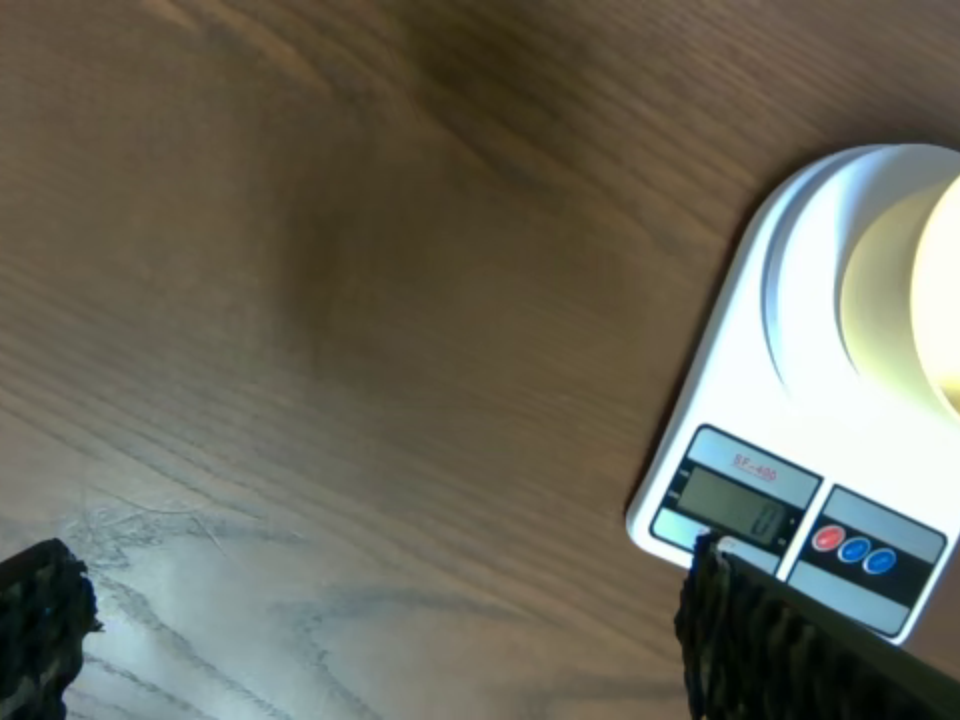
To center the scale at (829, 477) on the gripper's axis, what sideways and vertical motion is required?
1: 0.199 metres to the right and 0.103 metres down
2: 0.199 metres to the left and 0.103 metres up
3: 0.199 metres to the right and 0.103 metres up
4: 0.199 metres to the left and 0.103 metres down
1
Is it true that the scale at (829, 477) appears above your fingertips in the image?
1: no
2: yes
2
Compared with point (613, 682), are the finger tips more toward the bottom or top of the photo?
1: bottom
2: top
2
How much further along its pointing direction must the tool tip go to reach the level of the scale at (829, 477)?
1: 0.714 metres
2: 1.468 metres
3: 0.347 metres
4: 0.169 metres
4
